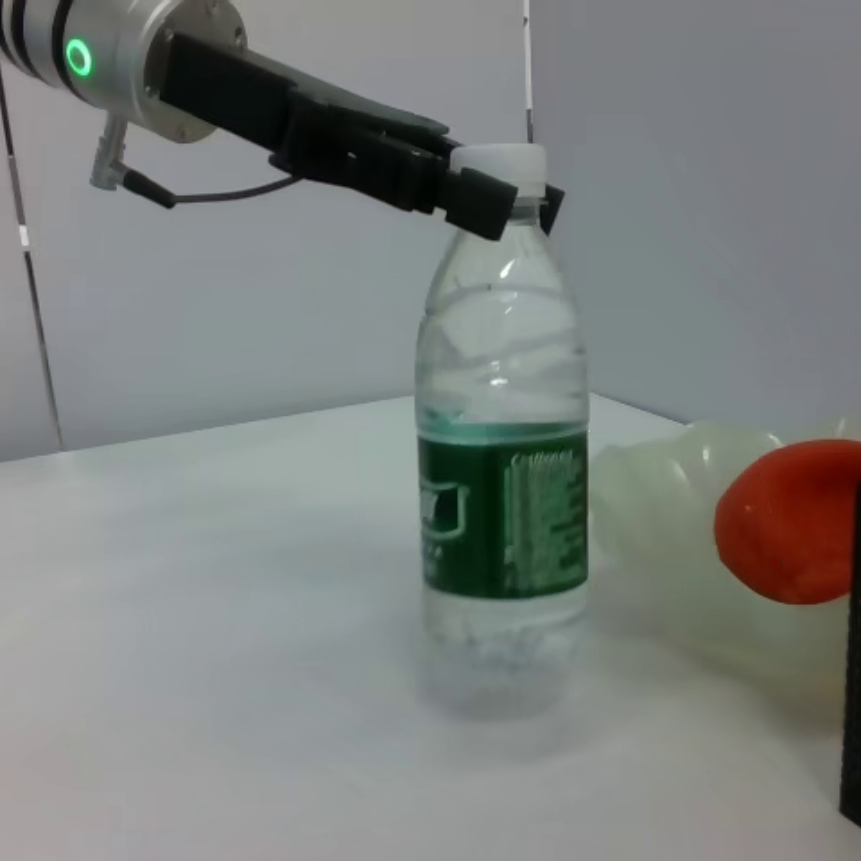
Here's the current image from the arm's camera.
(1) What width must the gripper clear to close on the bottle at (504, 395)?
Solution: around 6.1 cm
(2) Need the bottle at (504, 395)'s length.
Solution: around 21.2 cm
